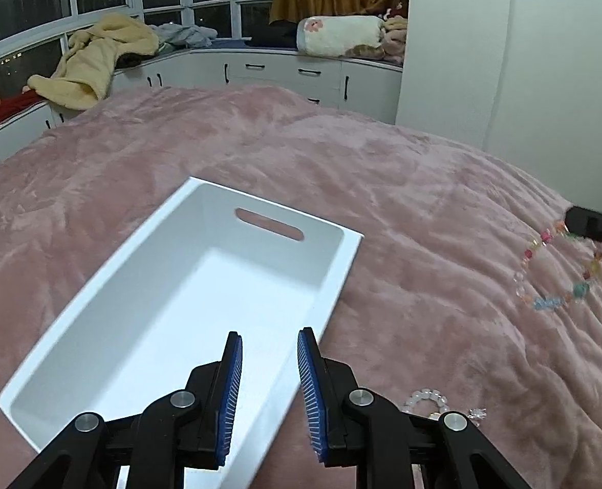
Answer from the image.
Distance from camera to the surface at x=405, y=36: does it exceed 100 inches? Return JSON.
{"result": false}
How far apart, point to point, are the bed at x=441, y=194 and the white bin at x=139, y=333 in inches? Return JSON.
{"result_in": 20}
Which one is deeper in the image, the bed at x=441, y=194 or the white bin at x=139, y=333? Return JSON.
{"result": "bed"}
Need depth of the surface at x=87, y=164 from the camera. Use inches. Return JSON.
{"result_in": 23}
So how far away from us is the surface at x=303, y=246 in this picture in inches? Return JSON.
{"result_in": 13}
Which object lies further away from the lens, the surface at x=417, y=361 or the surface at x=424, y=205? Return JSON.
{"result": "surface at x=424, y=205"}
